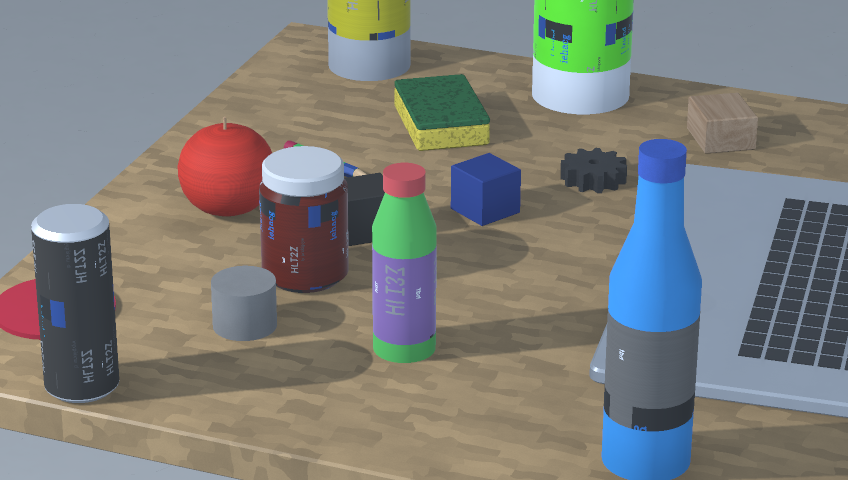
nearer to lens (the point at (51,444) / the sponge located at (441,112)) ... The sponge located at (441,112).
the cylinder located at (244,303) z-depth ... 1.73 metres.
distance camera to the gear located at (593,170) ... 1.96 metres.
farther-by the block located at (485,189) vs the point at (84,369) ... 0.25 metres.
farther from lens, the point at (546,209) or the point at (30,392) ... The point at (546,209).
far object the point at (651,112) vs the point at (187,79) ... The point at (187,79).
the point at (810,142) depth estimate ... 2.05 metres.
